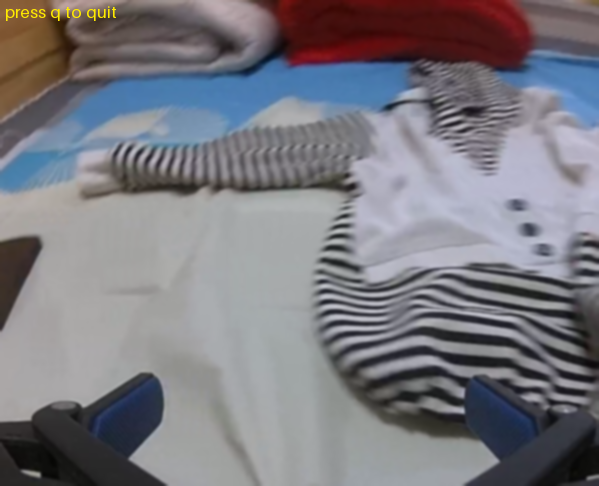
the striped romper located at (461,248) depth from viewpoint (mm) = 495
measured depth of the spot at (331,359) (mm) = 409
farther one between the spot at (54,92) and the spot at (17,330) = spot at (54,92)
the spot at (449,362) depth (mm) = 338
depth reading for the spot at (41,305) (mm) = 491
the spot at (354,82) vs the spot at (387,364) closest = spot at (387,364)
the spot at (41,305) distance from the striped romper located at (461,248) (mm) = 491
